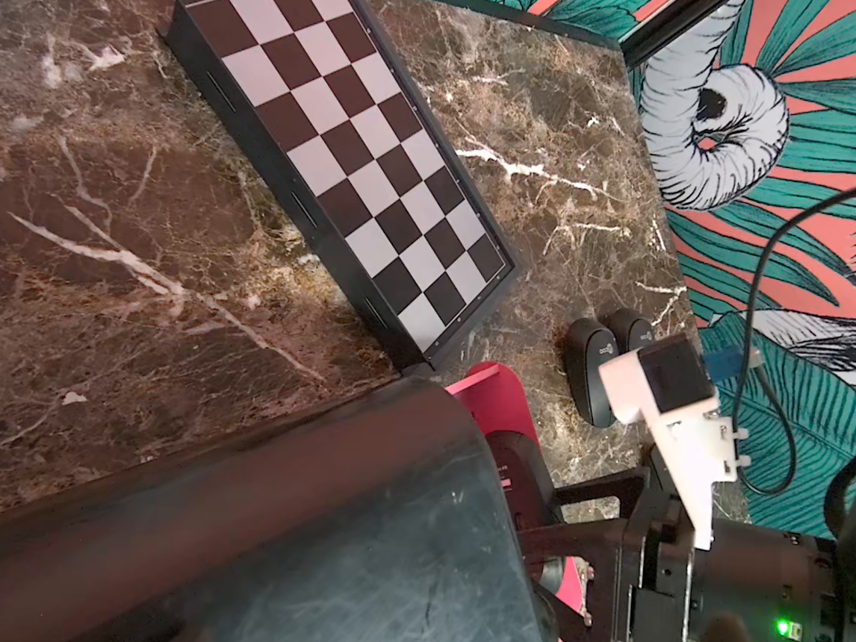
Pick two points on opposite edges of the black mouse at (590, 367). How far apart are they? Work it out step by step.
Physical size ~ 8.8 cm
Endpoints: (587, 421), (593, 319)
Size in the image = sqrt((593 - 587)**2 + (421 - 319)**2) = 102 px
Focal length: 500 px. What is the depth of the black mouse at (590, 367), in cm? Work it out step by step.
Distance from the camera = focal length * physical size / size in the image = 500 * 8.8 / 102 = 43.1 cm
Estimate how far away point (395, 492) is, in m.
0.13
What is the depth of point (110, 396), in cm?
25.1
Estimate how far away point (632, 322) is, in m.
0.50
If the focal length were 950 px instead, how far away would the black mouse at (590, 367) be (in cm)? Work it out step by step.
Distance from the camera = focal length * physical size / size in the image = 950 * 8.8 / 102 = 82.0 cm
